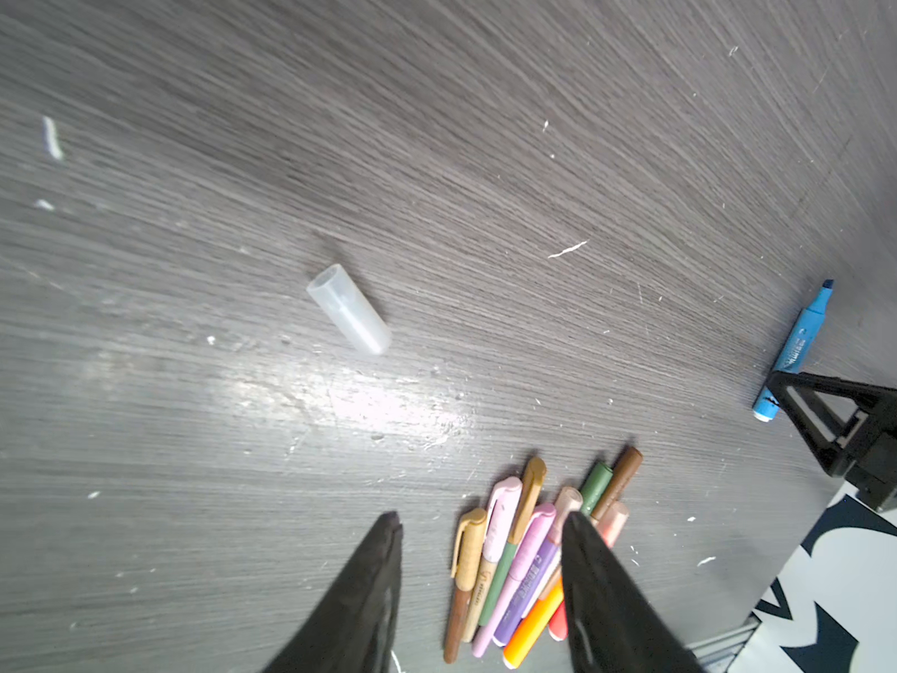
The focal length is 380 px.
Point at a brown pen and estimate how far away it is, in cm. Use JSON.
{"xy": [474, 522], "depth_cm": 22.5}
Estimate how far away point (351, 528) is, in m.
0.20
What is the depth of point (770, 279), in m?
0.28
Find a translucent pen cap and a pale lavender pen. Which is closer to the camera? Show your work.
Translucent pen cap: pixel (336, 293), depth ≈ 14.4 cm
Pale lavender pen: pixel (545, 510), depth ≈ 25.4 cm
Depths: 14.4 < 25.4
Answer: translucent pen cap
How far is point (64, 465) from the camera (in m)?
0.14
